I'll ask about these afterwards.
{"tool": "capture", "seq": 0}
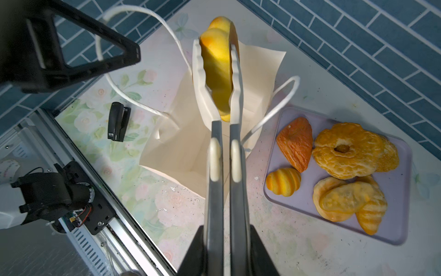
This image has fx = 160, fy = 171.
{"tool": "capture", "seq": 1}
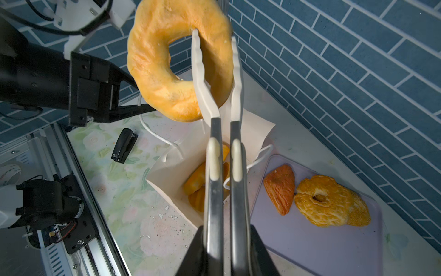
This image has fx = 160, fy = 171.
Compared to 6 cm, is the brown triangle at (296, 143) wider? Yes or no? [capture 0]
yes
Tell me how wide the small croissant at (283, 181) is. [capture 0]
It measures about 8.6 cm.
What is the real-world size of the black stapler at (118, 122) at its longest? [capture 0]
I make the black stapler at (118, 122) about 10.0 cm.
